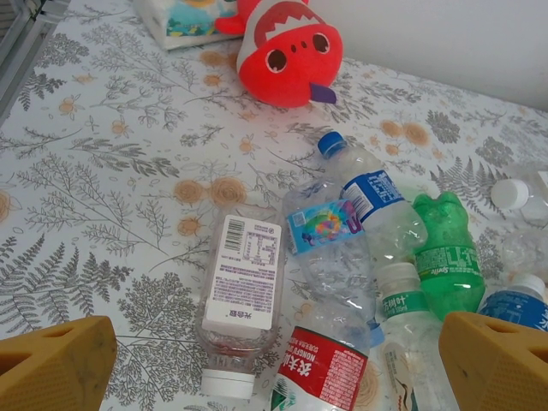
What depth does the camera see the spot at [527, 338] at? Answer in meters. roughly 0.072 meters
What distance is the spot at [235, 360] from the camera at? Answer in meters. roughly 0.255 meters
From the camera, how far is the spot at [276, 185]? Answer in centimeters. roughly 38.1 centimeters
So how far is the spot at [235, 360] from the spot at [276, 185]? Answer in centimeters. roughly 19.2 centimeters
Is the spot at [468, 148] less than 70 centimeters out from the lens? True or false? true
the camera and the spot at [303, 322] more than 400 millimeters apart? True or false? false
